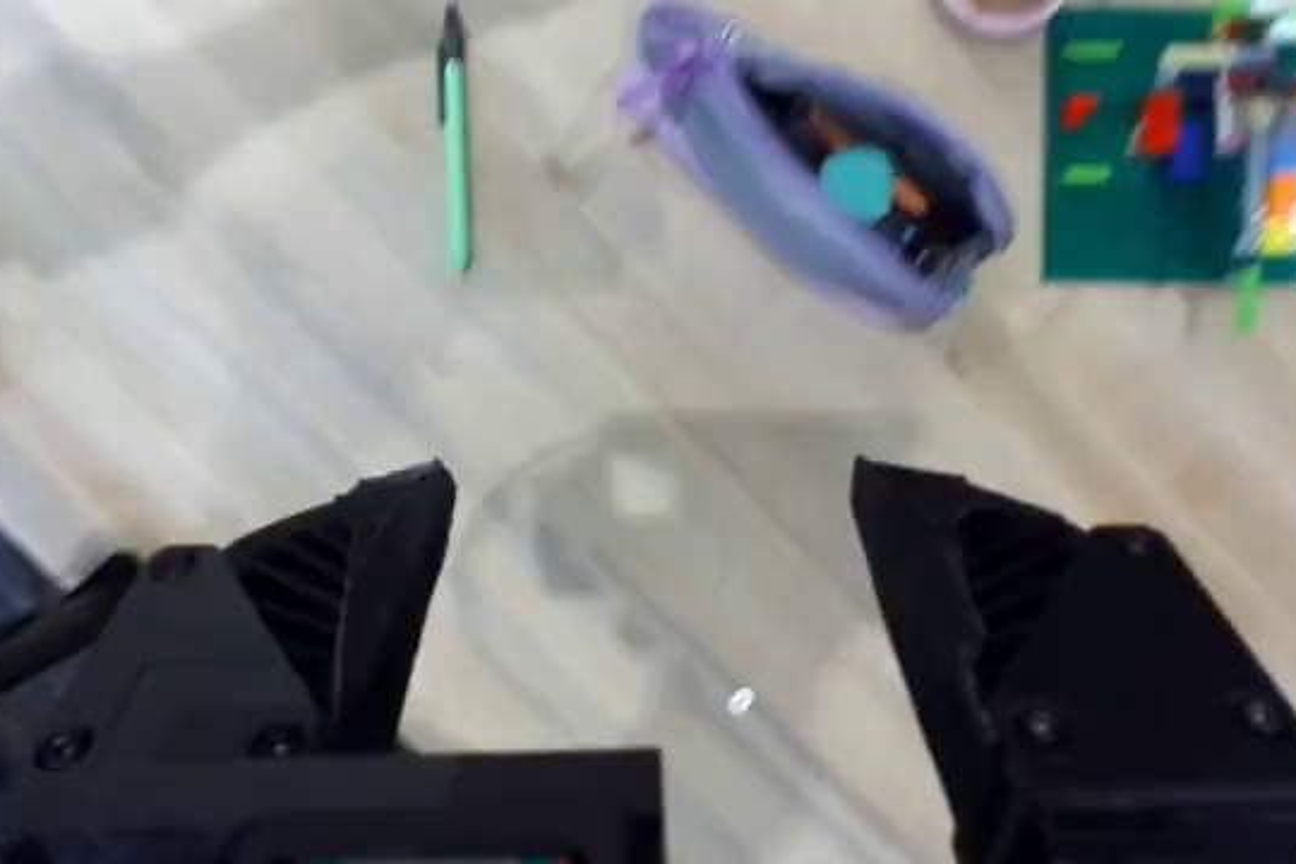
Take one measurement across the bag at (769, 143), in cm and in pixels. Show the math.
Real size: about 20.6 cm
Endpoints: (639, 78), (991, 254)
Apparent size = sqrt((991 - 639)^2 + (254 - 78)^2) = 394 px
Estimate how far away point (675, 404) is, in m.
0.504
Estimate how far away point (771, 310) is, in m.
0.504
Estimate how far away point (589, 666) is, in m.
0.510
